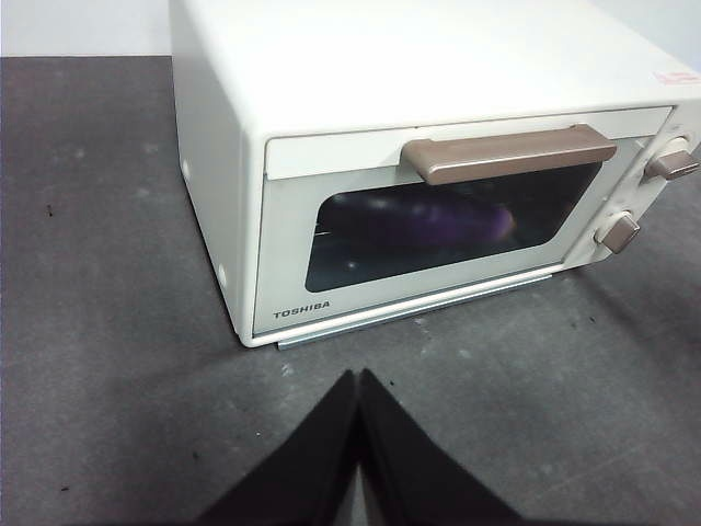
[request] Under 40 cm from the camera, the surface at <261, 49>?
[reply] Yes
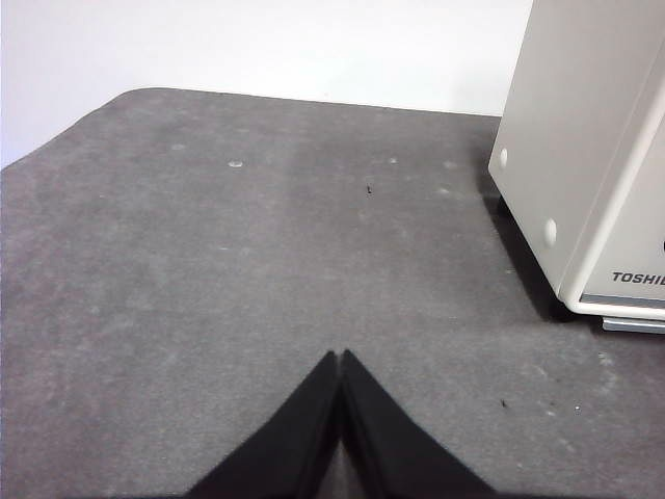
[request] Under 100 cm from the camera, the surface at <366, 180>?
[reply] Yes
